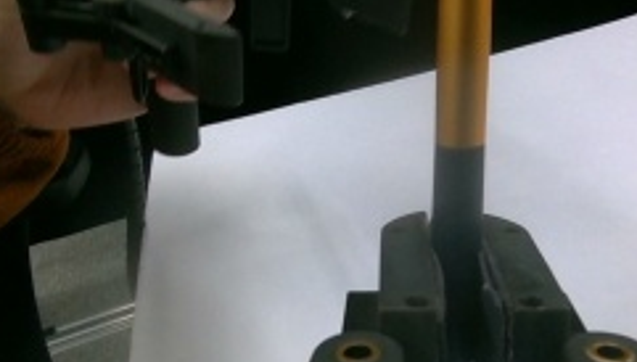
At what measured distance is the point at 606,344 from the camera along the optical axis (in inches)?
2.52

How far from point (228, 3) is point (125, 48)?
90 millimetres

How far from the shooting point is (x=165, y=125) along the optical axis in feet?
0.992

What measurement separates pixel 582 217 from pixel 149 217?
0.289 m

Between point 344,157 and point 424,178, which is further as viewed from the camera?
point 344,157

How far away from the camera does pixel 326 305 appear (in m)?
0.298

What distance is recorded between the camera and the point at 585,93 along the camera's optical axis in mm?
434

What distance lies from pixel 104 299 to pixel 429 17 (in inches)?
44.84

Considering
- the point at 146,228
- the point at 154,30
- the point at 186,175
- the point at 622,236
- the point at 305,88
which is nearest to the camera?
the point at 154,30

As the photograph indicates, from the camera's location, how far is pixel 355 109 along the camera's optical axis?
50.0 centimetres

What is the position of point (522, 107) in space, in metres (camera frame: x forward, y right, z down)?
(0.440, 0.161, -0.059)

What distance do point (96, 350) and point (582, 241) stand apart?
128.4 centimetres

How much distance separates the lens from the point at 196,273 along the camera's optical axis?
350 mm

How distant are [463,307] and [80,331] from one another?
1.498m

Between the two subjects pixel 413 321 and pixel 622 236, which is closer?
pixel 413 321

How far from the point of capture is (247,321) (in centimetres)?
30.3

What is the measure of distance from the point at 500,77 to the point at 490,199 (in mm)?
188

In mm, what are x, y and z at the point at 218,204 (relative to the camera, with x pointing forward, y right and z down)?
(414, -68, 17)

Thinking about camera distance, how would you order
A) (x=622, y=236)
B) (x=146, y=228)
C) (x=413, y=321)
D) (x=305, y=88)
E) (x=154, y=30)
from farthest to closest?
(x=305, y=88), (x=146, y=228), (x=622, y=236), (x=154, y=30), (x=413, y=321)

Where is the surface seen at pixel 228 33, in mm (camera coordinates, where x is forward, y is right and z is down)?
(172, -25, -42)

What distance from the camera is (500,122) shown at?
426 millimetres

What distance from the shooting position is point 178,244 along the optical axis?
0.381 meters
